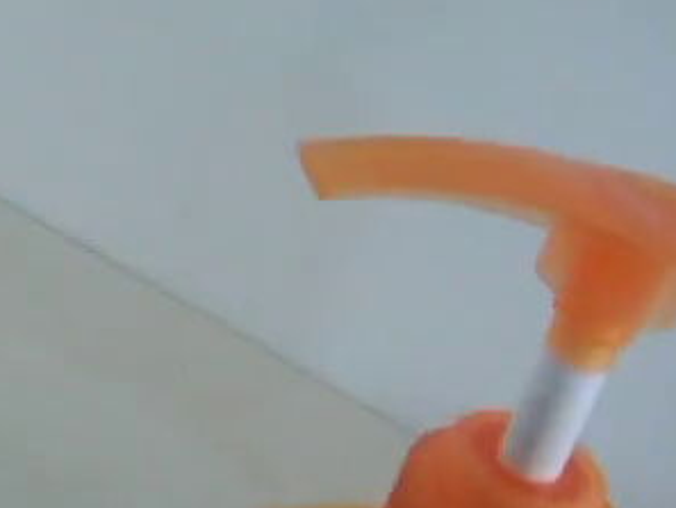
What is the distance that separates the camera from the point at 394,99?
1.830ft

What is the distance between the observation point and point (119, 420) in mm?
541

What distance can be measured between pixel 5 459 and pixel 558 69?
0.999ft

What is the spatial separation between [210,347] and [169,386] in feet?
0.168

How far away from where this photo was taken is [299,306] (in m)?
0.623

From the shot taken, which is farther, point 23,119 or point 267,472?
point 23,119

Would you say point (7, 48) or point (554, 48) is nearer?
point (554, 48)

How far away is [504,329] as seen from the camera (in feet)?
1.881

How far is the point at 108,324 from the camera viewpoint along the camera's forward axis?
0.613 meters

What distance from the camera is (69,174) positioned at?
2.169 feet

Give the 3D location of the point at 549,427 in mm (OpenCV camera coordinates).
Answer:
(29, 24, 157)

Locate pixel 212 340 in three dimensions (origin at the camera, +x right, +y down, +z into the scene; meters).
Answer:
(-0.071, 0.049, 0.632)

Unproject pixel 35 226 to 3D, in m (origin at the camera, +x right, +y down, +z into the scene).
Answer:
(-0.186, -0.017, 0.688)

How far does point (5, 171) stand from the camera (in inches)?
26.83

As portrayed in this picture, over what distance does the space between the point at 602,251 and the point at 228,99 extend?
46.9 cm

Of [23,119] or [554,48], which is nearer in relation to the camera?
[554,48]

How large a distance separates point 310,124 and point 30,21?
0.181 meters

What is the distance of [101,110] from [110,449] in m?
0.210

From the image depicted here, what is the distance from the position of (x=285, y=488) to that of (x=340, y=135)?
0.591 feet

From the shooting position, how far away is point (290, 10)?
566 millimetres

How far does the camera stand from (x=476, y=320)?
0.579 meters
